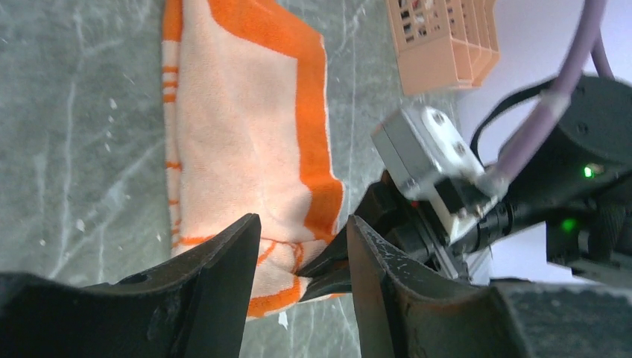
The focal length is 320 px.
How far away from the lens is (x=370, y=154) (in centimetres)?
44.3

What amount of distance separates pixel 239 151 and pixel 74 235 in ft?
0.40

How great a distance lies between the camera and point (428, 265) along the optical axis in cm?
19.3

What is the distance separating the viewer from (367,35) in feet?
1.52

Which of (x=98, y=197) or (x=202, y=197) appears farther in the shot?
(x=202, y=197)

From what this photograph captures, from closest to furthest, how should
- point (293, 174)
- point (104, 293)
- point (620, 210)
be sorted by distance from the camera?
point (104, 293) → point (620, 210) → point (293, 174)

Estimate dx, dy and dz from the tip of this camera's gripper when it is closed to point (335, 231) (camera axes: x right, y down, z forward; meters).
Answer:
(0.026, 0.032, 0.168)

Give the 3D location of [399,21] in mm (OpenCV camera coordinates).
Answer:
(134, -255, 511)

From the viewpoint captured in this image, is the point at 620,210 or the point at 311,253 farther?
the point at 311,253

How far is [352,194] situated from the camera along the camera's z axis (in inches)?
15.93

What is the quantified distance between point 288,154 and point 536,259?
730mm

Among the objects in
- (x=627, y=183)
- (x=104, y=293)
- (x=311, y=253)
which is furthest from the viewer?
(x=311, y=253)

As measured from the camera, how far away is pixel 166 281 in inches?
2.77

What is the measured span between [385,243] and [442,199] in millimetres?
56

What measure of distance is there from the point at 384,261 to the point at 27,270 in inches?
7.98

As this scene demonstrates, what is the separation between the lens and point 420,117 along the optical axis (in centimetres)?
14.9

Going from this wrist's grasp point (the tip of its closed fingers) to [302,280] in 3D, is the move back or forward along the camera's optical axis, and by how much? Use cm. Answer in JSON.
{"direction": "forward", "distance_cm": 9.7}

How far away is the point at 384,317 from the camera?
70 millimetres

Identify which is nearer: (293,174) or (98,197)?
(98,197)

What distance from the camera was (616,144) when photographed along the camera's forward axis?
0.16m

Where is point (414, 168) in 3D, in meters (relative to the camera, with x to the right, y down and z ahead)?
(0.045, -0.006, 0.147)

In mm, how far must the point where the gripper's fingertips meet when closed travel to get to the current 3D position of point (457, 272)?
103

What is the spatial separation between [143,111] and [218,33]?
0.09 metres

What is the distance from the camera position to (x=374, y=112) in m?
0.46

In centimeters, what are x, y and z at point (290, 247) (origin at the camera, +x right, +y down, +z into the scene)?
(-2.1, 5.5, 26.9)

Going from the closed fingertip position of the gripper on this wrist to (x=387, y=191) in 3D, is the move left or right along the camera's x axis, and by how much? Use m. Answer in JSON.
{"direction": "right", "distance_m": 0.052}

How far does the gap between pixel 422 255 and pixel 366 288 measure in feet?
0.34
